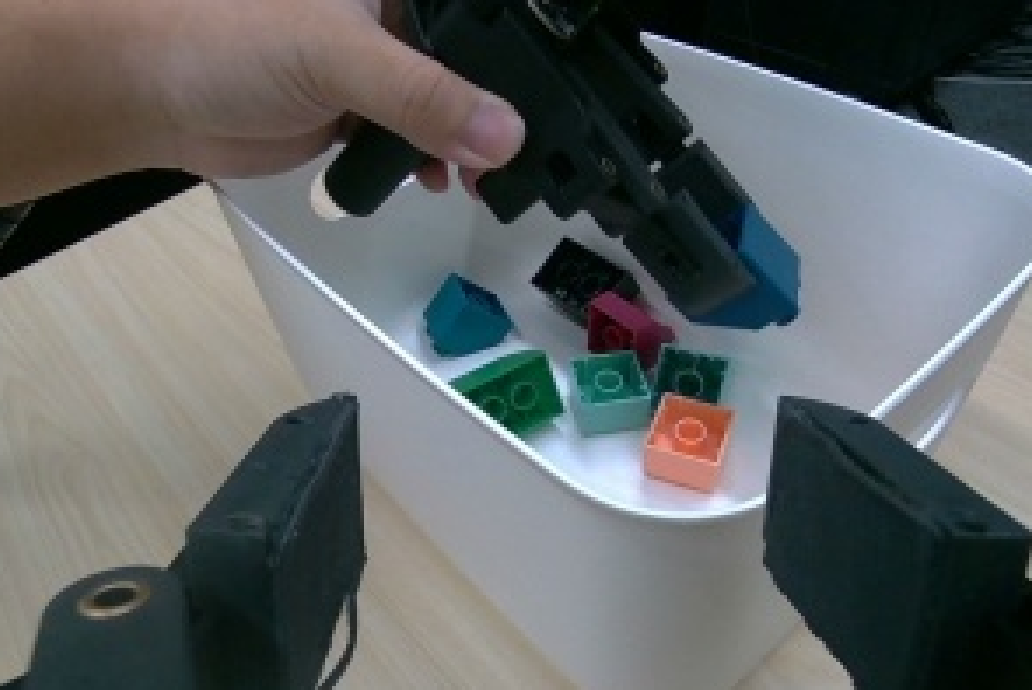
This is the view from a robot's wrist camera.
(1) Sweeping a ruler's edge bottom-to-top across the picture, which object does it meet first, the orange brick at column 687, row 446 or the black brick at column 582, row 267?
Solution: The orange brick
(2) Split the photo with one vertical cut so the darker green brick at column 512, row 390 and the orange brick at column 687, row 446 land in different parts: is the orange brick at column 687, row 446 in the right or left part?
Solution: Right
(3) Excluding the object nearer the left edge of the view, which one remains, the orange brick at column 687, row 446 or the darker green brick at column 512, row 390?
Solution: The orange brick
